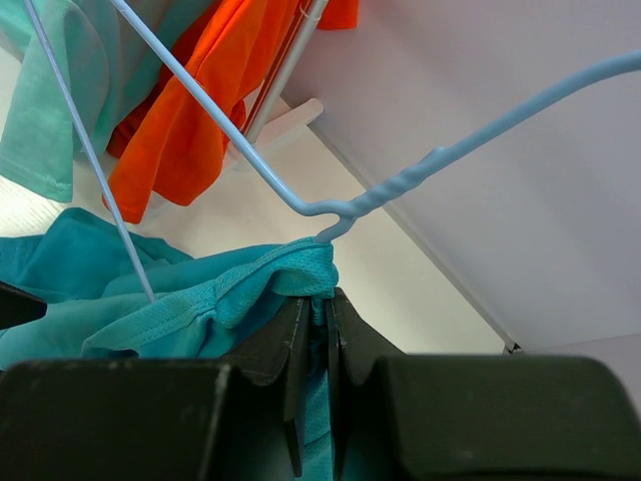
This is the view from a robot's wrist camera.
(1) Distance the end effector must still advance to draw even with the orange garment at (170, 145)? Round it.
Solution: 18 cm
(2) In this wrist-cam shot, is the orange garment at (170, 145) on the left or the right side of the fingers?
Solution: left
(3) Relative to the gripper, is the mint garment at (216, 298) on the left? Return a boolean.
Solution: true
